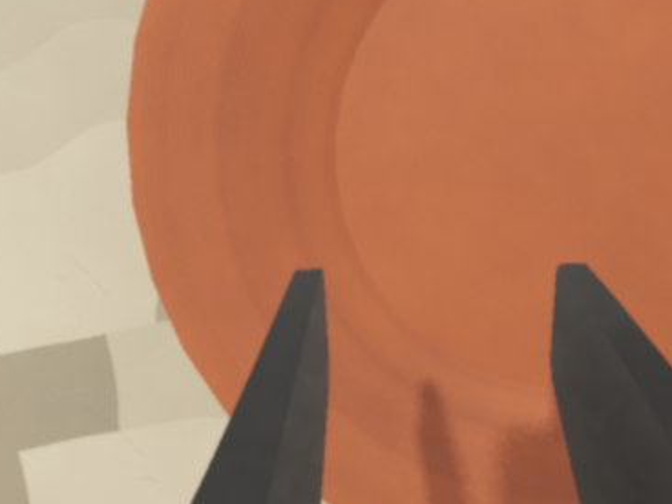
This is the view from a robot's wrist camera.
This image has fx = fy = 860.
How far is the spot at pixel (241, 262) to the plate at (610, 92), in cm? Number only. 10.3
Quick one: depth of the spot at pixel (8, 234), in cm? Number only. 24.1
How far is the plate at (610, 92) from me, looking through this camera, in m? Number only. 0.210
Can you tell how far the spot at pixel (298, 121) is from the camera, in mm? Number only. 217
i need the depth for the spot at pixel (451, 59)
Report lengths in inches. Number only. 8.3
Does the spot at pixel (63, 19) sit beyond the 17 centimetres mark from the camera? yes
